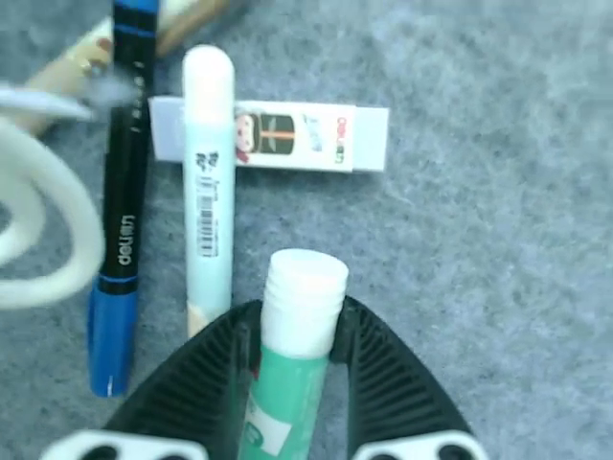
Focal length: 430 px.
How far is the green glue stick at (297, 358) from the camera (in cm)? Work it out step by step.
Actual size: about 1.8 cm
Endpoints: (262, 353), (326, 363)
Size in pixels = sqrt((326 - 262)^2 + (363 - 353)^2) = 65 px
Distance = focal length * actual size / size in pixels = 430 * 1.8 / 65 = 11.9 cm
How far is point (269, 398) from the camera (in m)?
0.12
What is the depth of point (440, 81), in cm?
11.7
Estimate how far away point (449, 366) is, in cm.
14.2
